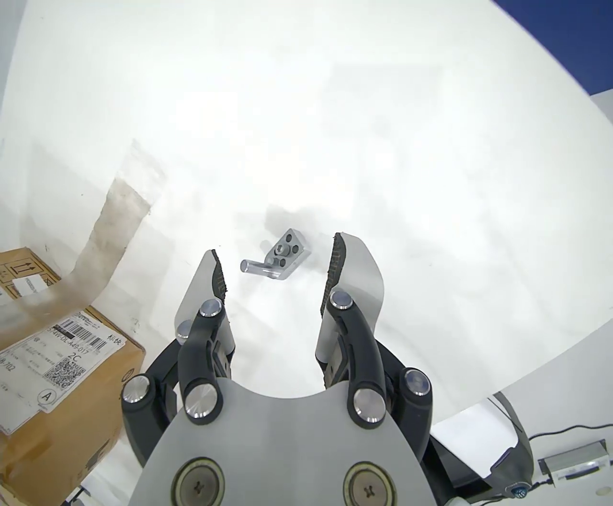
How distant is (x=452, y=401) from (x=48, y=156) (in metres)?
0.472

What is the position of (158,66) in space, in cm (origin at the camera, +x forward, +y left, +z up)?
(17.8, 10.7, 14.4)

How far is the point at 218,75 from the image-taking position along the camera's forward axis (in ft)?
0.545

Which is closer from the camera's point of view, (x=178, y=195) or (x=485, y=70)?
(x=485, y=70)

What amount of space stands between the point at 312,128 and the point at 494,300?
17.8cm

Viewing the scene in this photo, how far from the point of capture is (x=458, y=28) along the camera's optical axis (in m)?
0.119

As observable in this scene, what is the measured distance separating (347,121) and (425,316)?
153mm

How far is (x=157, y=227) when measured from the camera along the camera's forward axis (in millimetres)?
221

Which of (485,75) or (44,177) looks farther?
(44,177)

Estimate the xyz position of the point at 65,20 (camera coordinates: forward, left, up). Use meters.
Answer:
(0.189, 0.217, 0.218)

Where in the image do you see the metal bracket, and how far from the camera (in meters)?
(283, 260), 0.170 meters

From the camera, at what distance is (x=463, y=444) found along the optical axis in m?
0.505

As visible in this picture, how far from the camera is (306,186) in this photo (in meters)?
0.171

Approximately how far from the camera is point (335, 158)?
159mm

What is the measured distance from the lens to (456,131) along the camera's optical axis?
13.4 centimetres

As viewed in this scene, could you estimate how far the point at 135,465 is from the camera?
1.232 ft

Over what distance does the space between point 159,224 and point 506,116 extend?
0.281 meters
